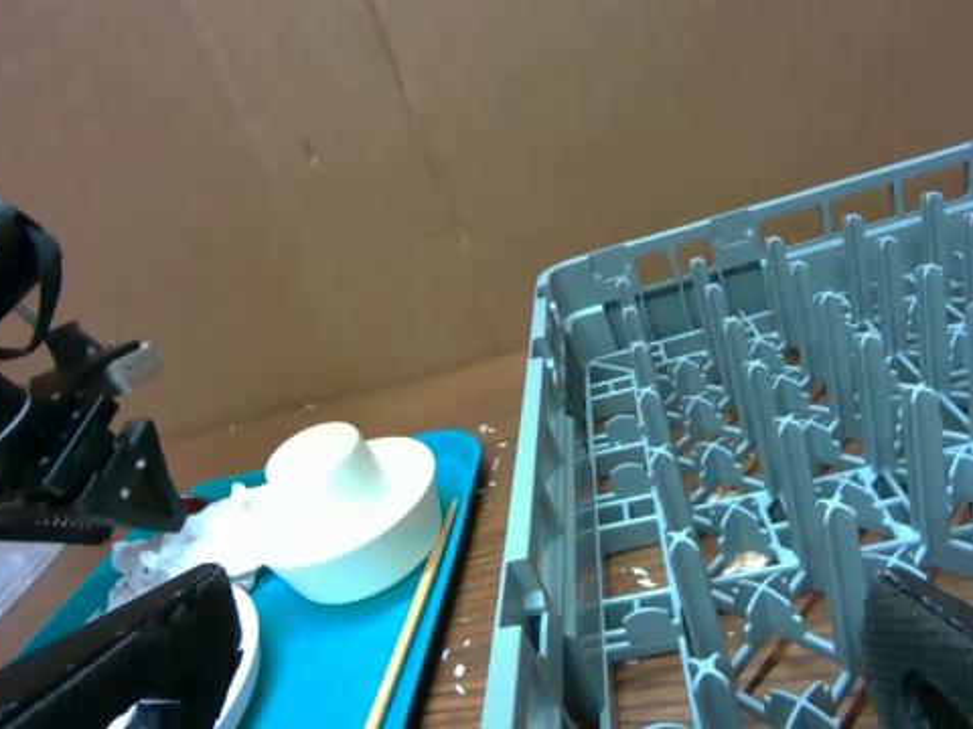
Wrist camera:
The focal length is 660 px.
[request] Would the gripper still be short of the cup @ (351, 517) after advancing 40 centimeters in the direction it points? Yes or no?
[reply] no
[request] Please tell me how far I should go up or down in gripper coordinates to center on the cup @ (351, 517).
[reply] down: 163 millimeters
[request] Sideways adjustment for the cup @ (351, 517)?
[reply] left: 112 millimeters
